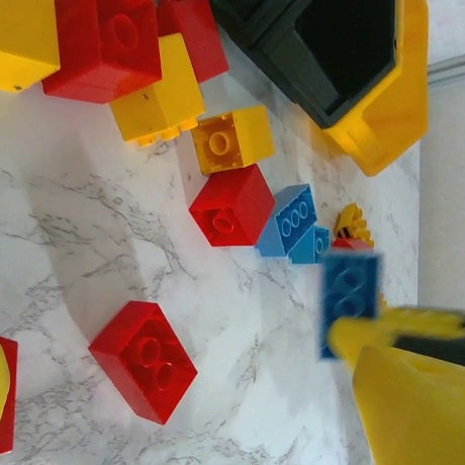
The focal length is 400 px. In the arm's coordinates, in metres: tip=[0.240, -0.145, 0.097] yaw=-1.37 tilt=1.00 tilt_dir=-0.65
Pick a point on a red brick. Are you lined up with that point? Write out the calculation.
Red brick: pixel (144, 358)
Going straight down, the gripper lands at: (8, 327)
Error right in the picture ≈ 0.054 m
Error up in the picture ≈ -0.017 m
Picture right, in the arm's axes = (cos(yaw), sin(yaw)) = (cos(-1.37), sin(-1.37)) = (0.199, -0.980)
Picture up, in the arm's axes = (-sin(yaw), cos(yaw)) = (0.980, 0.199)
Move = error right × picture right + error up × picture up = 0.054 × (0.199, -0.980) + (-0.017) × (0.980, 0.199) = (-0.006, -0.056) m
New position = tip + move = (0.240, -0.145) + (-0.006, -0.056) = (0.234, -0.201) m
Distance to move = √((-0.006)² + (-0.056)²) = 0.056 m
Lined up (within 0.02 m)? 0.056 ≥ 0.02, so no
